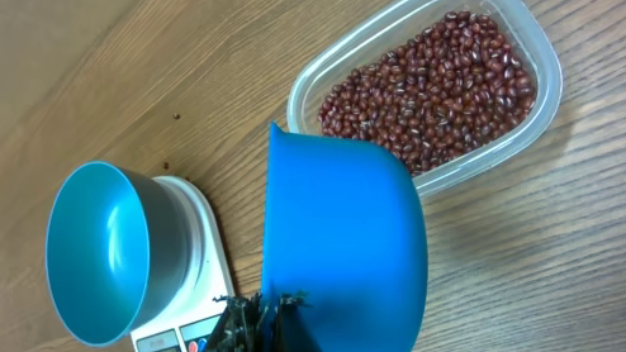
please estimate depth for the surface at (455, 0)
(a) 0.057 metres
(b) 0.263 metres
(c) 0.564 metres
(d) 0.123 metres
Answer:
b
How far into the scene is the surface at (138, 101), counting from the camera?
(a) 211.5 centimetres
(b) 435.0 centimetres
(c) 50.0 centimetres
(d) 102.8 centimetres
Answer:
c
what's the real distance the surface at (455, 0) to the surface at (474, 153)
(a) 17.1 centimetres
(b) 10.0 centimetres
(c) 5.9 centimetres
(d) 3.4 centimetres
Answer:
b
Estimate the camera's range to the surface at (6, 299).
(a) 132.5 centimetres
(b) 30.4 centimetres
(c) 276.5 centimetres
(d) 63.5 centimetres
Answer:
d
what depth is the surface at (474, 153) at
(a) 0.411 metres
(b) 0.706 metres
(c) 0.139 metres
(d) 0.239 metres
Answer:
d
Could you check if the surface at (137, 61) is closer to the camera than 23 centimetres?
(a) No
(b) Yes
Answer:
a
